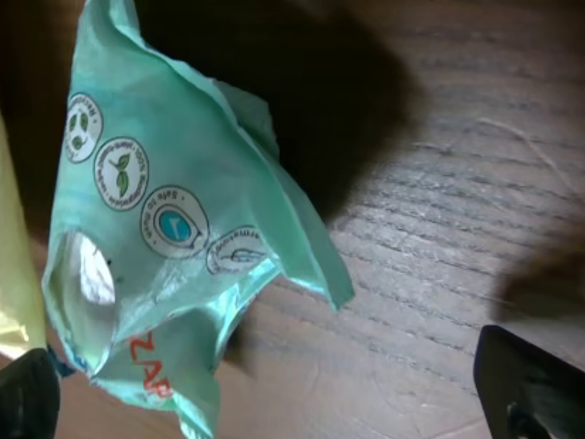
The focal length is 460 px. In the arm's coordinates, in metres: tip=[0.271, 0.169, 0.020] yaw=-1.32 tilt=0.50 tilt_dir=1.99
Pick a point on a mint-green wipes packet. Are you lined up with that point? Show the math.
Mint-green wipes packet: pixel (186, 220)
Spot straight below the gripper: (315, 286)
Offset right in the image: about -0.014 m
Offset up in the image: about 0.034 m
Image right, in the arm's axes = (cos(yaw), sin(yaw)) = (cos(-1.32), sin(-1.32)) = (0.248, -0.969)
Image up, in the arm's axes = (-sin(yaw), cos(yaw)) = (0.969, 0.248)
Move = offset right * image right + offset up * image up = -0.014 * (0.248, -0.969) + 0.034 * (0.969, 0.248) = (0.029, 0.022) m
Goal = tip + move = (0.271, 0.169) + (0.029, 0.022) = (0.300, 0.191) m
Distance to move = sqrt(0.029^2 + 0.022^2) = 0.036 m
Lined up (within 0.02 m)? 0.036 >= 0.02, so no
